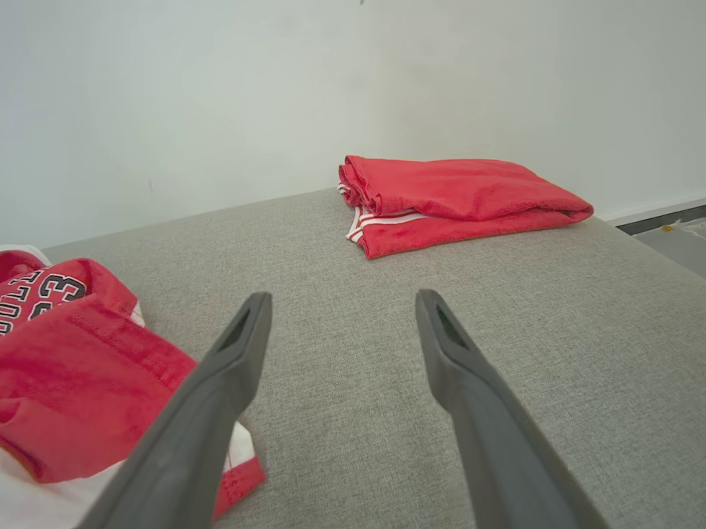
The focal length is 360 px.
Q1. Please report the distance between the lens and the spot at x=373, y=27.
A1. 21.7 in

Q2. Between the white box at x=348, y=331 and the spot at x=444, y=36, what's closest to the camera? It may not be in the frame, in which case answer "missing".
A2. missing

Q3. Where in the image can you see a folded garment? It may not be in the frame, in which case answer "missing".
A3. x=460, y=194

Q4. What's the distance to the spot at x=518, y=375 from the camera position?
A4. 7.5 in

